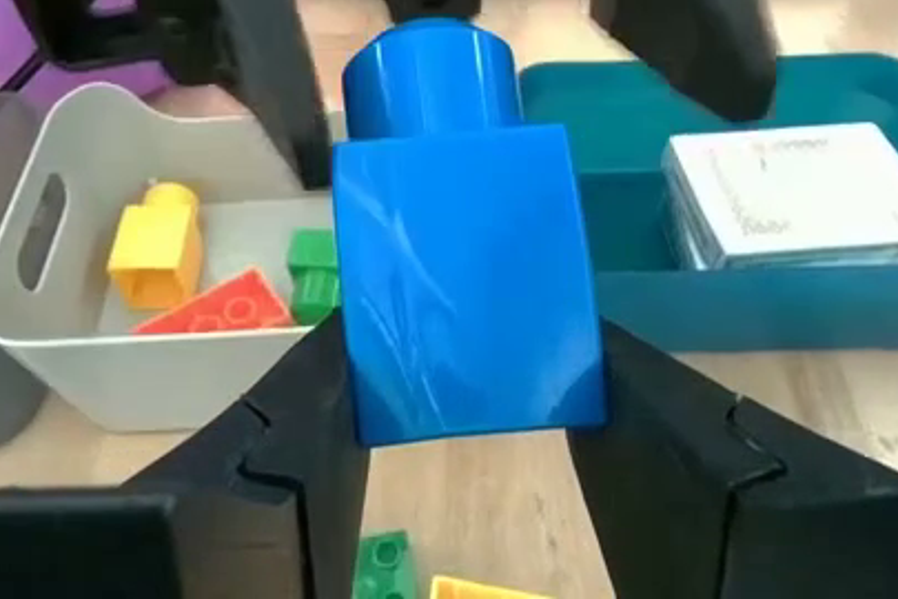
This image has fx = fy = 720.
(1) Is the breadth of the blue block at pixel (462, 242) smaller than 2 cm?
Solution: No.
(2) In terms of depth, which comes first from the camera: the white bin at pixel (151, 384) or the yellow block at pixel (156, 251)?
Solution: The white bin, by the look of it.
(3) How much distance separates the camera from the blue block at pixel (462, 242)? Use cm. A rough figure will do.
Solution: 9 cm.
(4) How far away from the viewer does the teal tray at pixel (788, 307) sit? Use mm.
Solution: Maybe 276 mm.
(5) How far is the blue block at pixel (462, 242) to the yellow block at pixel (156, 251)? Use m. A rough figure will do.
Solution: My estimate is 0.25 m.
